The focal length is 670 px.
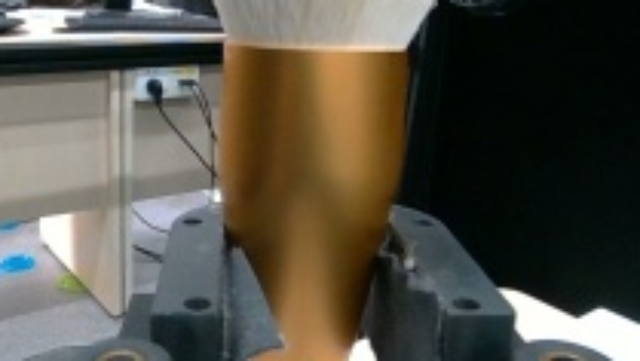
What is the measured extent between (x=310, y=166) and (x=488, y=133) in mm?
1284

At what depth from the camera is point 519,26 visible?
1.244 metres

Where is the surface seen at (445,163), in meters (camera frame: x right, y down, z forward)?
(0.256, -0.033, 1.421)

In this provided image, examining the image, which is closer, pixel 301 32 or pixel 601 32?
pixel 301 32

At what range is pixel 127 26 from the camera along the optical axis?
1.524 meters

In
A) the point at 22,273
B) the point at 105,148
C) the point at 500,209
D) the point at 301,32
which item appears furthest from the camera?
the point at 22,273

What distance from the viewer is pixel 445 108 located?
4.584ft

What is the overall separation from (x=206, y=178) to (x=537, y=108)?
849 mm

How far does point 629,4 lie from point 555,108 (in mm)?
200

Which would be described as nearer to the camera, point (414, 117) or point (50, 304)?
point (414, 117)

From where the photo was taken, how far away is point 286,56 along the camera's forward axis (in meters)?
0.088

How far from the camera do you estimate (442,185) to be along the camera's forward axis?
144.1 centimetres

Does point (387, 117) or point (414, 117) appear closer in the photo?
point (387, 117)

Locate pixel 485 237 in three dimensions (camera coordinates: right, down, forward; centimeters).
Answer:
(32.9, 11.6, 137.8)

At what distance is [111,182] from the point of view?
160.0cm

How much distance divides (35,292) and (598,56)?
5.048ft

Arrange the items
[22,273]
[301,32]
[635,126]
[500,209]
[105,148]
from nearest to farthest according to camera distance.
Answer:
[301,32] < [635,126] < [500,209] < [105,148] < [22,273]

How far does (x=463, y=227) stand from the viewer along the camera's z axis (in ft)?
4.639

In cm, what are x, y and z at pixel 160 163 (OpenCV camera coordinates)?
(-40.1, -4.2, 164.3)

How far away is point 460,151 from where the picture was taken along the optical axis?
54.71 inches

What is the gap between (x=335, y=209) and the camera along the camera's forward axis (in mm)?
94

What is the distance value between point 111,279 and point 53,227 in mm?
417

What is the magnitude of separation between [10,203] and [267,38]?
1575 mm
